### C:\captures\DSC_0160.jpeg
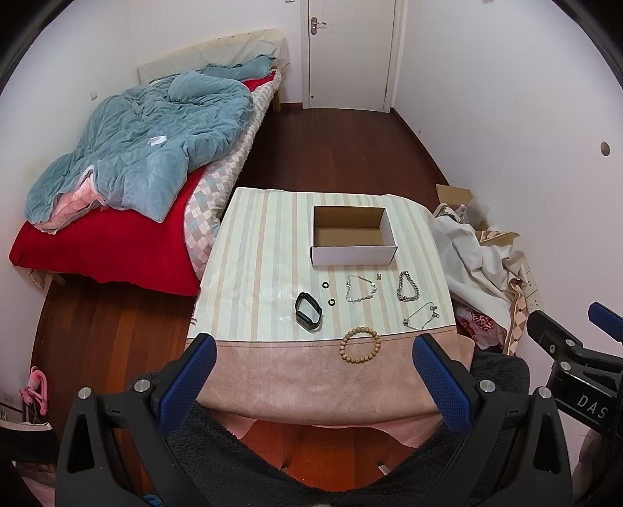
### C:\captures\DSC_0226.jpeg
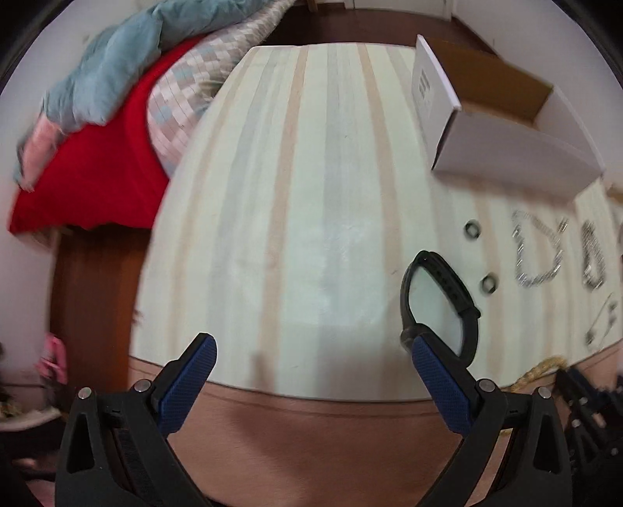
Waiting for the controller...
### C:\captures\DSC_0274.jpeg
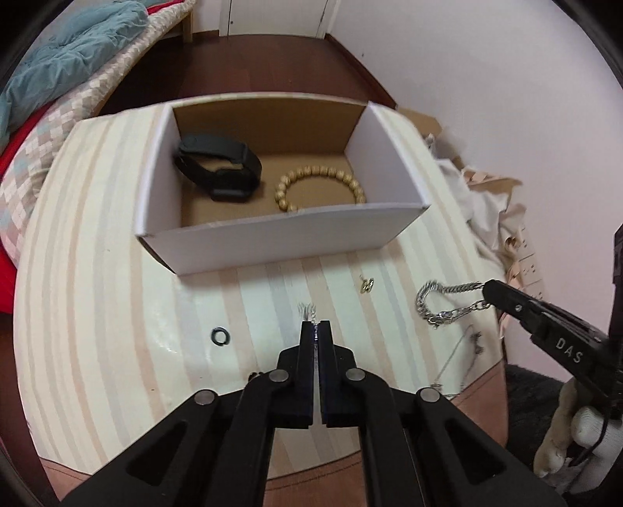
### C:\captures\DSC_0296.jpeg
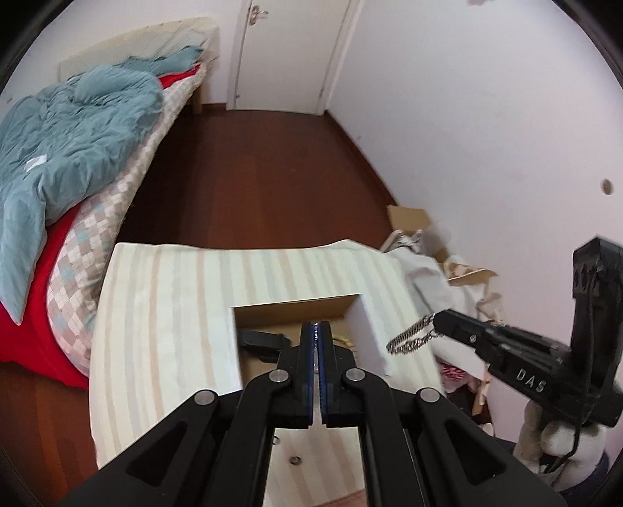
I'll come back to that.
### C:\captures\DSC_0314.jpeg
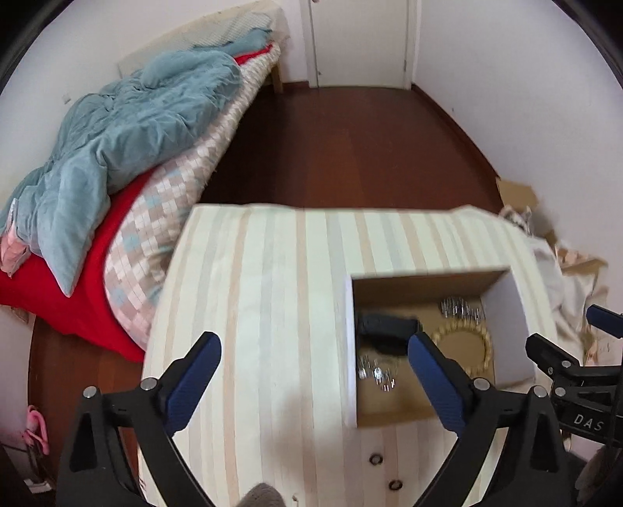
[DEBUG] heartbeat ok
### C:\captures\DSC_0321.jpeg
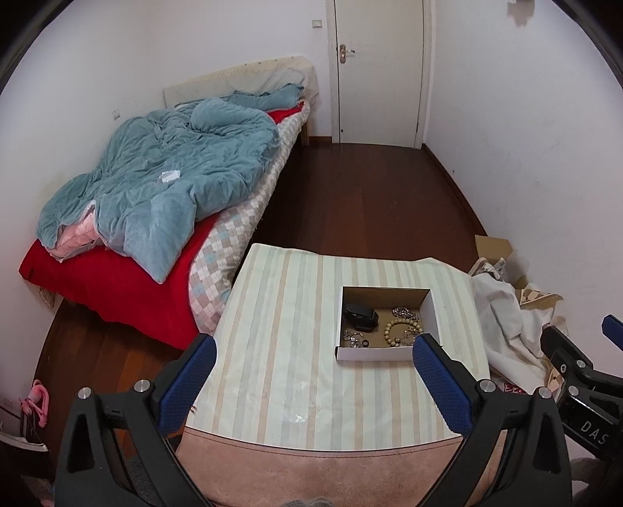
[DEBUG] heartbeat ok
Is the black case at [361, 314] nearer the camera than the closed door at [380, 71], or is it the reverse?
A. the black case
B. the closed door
A
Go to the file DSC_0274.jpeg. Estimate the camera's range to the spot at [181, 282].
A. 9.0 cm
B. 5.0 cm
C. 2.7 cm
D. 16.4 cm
D
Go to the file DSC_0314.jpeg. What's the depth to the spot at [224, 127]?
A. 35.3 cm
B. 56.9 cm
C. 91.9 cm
B
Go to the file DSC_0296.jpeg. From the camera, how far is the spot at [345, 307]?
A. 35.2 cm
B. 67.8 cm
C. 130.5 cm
A
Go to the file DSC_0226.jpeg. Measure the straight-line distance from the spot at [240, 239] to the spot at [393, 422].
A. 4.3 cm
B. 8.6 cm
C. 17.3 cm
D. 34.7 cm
C
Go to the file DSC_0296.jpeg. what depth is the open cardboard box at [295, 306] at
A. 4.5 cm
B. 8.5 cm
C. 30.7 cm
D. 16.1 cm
C
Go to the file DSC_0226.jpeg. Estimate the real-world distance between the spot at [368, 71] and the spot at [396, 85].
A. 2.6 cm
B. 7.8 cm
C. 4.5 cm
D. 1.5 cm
C
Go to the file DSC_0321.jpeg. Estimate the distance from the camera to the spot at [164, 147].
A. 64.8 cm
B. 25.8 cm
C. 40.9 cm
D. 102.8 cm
D
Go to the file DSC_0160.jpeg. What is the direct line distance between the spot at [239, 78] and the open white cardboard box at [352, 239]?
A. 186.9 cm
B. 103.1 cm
A
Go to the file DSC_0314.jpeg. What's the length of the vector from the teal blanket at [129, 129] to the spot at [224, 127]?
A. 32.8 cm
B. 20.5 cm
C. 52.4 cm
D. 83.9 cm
A
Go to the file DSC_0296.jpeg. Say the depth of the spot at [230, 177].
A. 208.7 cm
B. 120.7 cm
B
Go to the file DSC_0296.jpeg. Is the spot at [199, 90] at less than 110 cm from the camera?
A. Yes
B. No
B
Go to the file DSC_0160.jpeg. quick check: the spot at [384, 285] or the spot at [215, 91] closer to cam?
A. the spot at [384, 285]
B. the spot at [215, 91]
A
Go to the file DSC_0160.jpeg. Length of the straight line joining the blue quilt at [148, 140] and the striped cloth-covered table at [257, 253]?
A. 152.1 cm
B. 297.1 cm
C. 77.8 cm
C
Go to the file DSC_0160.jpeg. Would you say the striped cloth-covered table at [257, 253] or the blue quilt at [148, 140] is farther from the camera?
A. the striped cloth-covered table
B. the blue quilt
B
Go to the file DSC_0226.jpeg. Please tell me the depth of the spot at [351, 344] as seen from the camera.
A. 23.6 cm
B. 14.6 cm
B
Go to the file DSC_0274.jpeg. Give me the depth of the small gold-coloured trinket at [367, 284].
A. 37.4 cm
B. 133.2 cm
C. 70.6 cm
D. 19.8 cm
D
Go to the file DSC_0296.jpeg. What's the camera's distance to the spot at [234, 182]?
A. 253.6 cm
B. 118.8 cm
B
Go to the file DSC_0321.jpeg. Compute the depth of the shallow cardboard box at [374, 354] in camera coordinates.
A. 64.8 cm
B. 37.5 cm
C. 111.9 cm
B
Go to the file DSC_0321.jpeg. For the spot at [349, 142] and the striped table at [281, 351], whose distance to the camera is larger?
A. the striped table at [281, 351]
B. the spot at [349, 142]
B
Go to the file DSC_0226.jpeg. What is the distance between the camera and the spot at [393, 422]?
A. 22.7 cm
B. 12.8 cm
B
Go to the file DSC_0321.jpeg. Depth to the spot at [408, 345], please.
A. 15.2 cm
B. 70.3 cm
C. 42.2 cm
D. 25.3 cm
C
